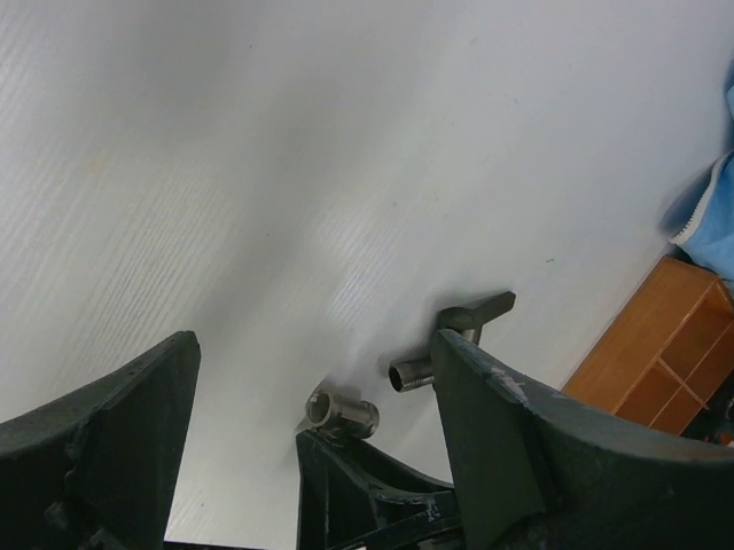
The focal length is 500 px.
Query: is the stubby fitting located at x=344, y=417 over 0.042 m wide
(Y/N)
Result: N.
Query: How far does the stubby fitting located at x=344, y=417 extend at its longest, in metres?
Result: Approx. 0.050 m.
Query: The stubby fitting located at x=344, y=417 — depth, in metres?
Result: Approx. 0.322 m.
